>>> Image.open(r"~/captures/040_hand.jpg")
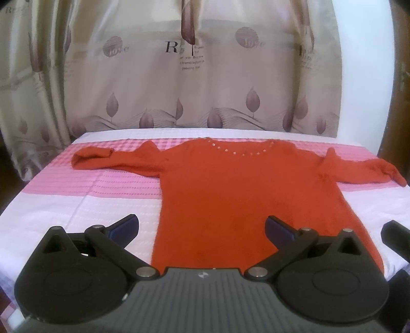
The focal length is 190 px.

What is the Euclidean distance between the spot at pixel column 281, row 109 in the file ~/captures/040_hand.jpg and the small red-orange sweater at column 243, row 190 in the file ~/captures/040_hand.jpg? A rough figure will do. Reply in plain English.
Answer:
Approximately 43 centimeters.
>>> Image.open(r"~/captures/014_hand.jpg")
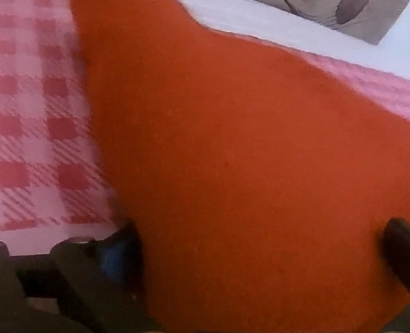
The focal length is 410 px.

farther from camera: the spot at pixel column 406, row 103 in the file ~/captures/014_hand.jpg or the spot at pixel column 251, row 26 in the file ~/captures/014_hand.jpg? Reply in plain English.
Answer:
It would be the spot at pixel column 406, row 103 in the file ~/captures/014_hand.jpg.
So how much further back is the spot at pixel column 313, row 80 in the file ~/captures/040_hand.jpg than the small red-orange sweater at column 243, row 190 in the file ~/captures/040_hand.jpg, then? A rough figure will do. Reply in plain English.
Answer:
It's 18 centimeters deeper.
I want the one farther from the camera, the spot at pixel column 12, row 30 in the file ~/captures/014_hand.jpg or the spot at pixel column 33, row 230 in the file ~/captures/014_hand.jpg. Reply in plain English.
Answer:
The more distant is the spot at pixel column 12, row 30 in the file ~/captures/014_hand.jpg.
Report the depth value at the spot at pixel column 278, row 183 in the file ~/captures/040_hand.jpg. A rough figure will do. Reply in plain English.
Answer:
It's 38 centimeters away.
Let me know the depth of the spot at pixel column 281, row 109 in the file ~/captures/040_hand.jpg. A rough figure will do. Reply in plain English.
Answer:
The depth is 63 centimeters.
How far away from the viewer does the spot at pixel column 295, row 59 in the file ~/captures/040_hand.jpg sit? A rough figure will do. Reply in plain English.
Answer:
53 centimeters.
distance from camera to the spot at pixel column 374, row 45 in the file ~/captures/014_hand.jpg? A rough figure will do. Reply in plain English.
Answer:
Estimated at 52 centimeters.
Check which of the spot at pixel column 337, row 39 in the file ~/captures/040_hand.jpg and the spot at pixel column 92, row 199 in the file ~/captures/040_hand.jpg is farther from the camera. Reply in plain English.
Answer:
The spot at pixel column 337, row 39 in the file ~/captures/040_hand.jpg, I'd say.
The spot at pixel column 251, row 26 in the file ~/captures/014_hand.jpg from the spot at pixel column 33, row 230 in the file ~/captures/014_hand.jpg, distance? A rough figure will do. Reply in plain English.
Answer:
approx 26 centimeters
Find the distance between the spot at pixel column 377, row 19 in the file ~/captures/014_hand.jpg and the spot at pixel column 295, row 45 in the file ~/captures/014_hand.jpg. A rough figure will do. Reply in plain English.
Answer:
About 23 centimeters.
